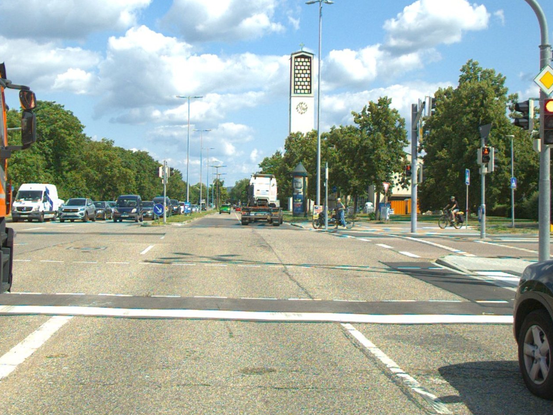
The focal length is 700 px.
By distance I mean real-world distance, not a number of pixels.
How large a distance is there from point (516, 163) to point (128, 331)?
55994 millimetres

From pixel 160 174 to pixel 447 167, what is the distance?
30.9 meters

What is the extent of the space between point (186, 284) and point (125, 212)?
1348 inches

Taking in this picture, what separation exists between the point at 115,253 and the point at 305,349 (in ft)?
34.4

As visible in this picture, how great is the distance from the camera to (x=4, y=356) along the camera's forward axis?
6239 millimetres

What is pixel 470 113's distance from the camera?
60.8 m

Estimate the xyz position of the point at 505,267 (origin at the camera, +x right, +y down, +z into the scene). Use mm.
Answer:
(4808, 1192, 15204)

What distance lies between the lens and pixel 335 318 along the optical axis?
8.86 metres

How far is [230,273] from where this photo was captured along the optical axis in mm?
13574

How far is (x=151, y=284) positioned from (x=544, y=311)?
23.7 ft

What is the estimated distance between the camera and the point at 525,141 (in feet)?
205

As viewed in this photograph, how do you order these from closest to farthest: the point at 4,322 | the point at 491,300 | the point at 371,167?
the point at 4,322, the point at 491,300, the point at 371,167

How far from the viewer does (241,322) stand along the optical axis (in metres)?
8.47

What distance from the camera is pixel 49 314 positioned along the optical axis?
8.41m

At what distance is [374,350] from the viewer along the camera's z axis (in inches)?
279

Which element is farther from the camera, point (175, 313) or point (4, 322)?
point (175, 313)

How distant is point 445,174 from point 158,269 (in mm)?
52145

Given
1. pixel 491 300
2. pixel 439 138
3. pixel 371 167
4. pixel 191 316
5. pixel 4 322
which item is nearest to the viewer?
pixel 4 322

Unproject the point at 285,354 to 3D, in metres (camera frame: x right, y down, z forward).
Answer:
(0.08, 1.35, 6.80)

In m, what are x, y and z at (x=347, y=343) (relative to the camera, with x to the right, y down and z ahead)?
(0.73, 1.34, 7.38)

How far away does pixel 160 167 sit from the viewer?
39.8 meters

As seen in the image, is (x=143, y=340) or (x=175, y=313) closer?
(x=143, y=340)

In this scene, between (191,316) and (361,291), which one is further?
(361,291)
